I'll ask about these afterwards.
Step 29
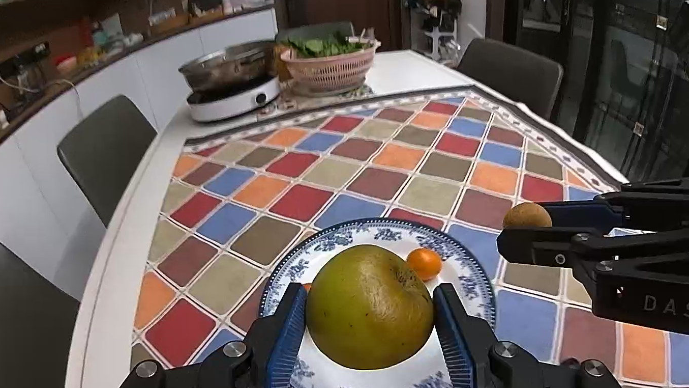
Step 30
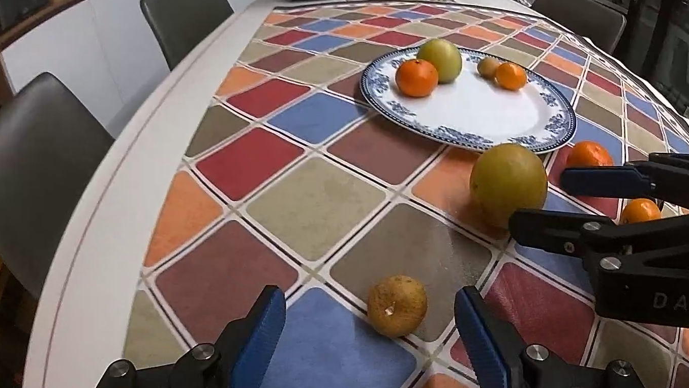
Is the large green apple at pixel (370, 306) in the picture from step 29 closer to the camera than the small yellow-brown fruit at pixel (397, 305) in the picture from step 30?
yes
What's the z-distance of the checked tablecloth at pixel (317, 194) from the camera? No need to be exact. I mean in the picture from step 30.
~201 mm
